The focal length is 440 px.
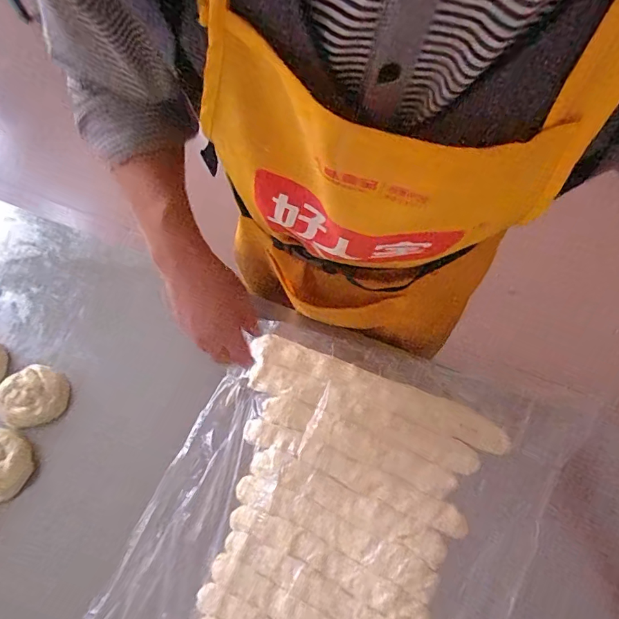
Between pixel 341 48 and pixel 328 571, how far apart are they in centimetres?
50.5

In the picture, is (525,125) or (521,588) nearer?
(525,125)

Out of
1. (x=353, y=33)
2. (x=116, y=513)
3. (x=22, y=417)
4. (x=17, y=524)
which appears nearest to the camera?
(x=353, y=33)

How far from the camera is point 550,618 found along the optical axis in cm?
48.4

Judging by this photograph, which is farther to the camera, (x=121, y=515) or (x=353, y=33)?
(x=121, y=515)

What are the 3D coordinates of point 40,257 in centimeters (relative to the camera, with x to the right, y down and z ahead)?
(-42.4, -8.0, 68.3)

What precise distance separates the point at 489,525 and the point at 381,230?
414mm

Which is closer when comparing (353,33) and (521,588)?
(353,33)

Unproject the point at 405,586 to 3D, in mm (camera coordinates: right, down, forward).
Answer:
(110, 318, 477)

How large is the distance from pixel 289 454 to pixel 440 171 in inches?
15.72

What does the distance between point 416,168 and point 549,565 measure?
0.514 meters

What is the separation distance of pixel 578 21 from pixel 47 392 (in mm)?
639

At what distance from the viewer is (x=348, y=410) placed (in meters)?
0.567

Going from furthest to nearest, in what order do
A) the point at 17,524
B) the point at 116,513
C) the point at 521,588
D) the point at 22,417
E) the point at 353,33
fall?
1. the point at 116,513
2. the point at 17,524
3. the point at 22,417
4. the point at 521,588
5. the point at 353,33

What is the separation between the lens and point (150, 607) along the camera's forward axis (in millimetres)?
471

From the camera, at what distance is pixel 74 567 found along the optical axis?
69.6 centimetres

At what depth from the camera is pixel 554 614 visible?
48.6 centimetres

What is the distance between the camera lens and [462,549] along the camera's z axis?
0.503 meters

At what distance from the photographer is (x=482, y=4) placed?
0.670 ft

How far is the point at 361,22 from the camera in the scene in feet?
0.741

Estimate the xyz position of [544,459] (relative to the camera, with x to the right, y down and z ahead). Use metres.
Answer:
(0.300, 0.194, 0.551)

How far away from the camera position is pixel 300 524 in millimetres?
507

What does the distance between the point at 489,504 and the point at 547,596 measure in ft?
0.383
